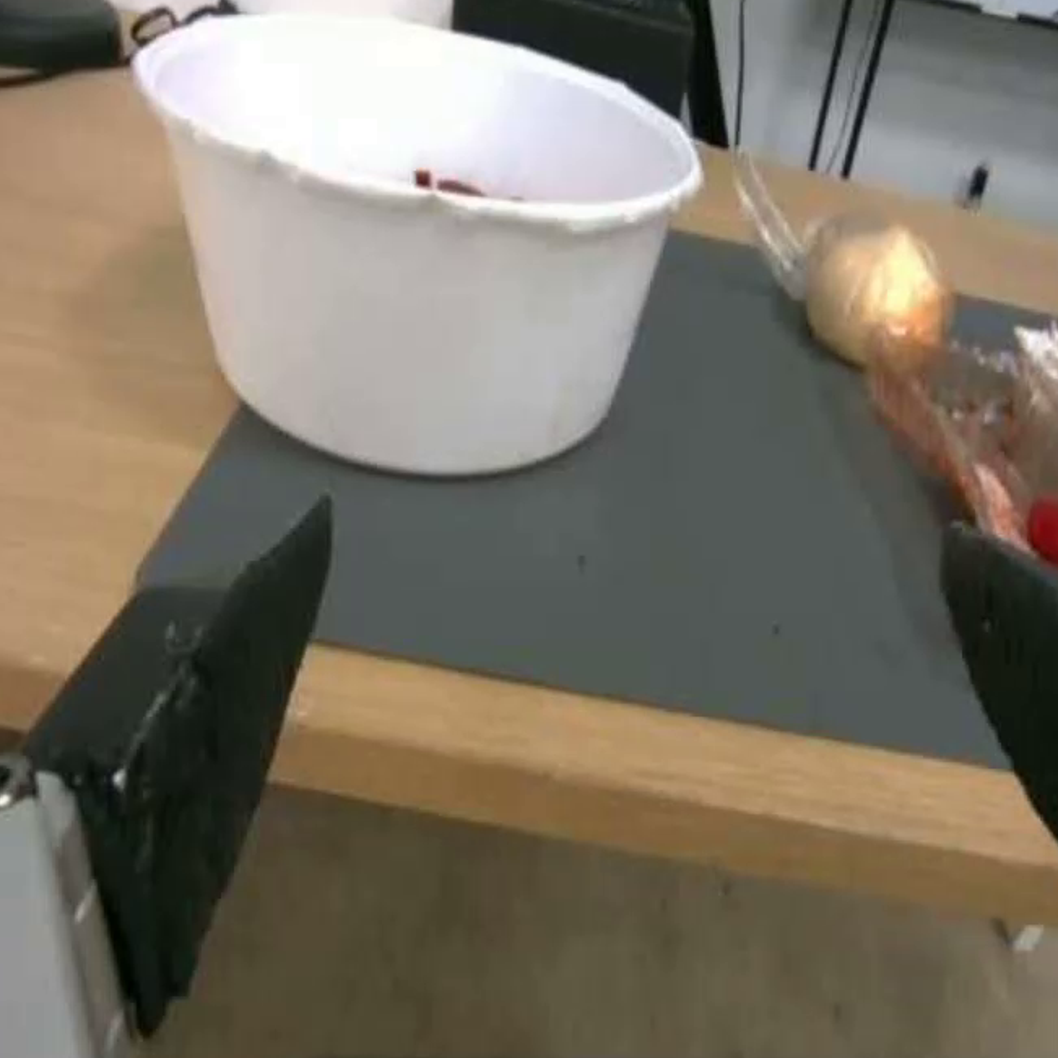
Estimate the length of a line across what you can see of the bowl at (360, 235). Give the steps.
True size: about 18.2 cm
Opposite edges: (179, 190), (644, 306)
Size in the image = sqrt((644 - 179)^2 + (306 - 190)^2) = 479 px
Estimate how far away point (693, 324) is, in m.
0.471
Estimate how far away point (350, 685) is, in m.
0.249
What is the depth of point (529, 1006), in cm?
99.5
